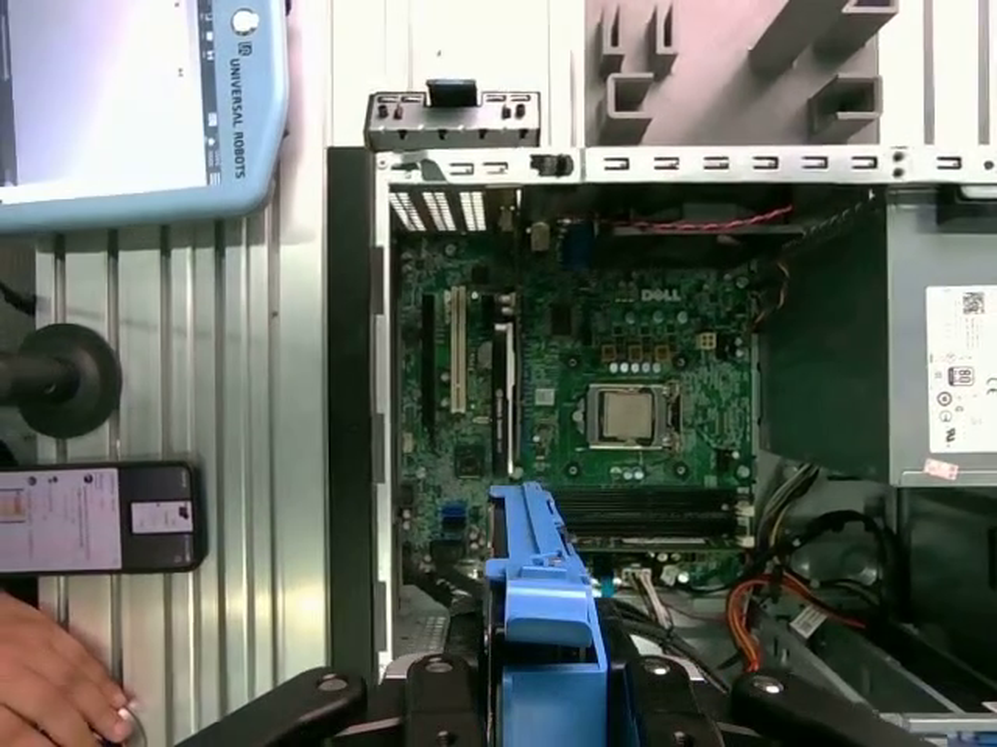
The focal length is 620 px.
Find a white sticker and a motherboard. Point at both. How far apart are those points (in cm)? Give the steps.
White sticker: pixel (960, 312), depth ~ 28.3 cm
Motherboard: pixel (577, 377), depth ~ 42.4 cm
Gap in the image plane ~ 16.4 cm
Depth gap = 42.4 - 28.3 = 14.1 cm
Distance = sqrt(gap in the image plane**2 + depth gap**2) = sqrt(16.4**2 + 14.1**2) = 21.6 cm
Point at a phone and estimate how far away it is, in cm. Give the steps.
Location: (130, 517)
Edges: (101, 464), (104, 573)
Size in pixels = sqrt((104 - 101)**2 + (573 - 464)**2) = 109 px
Physical size ~ 7.8 cm
Distance from the camera = focal length * physical size / size in pixels = 620 * 7.8 / 109 = 44.4 cm
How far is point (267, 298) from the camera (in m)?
0.444
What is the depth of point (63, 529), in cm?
43.4
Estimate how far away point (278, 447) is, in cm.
44.4
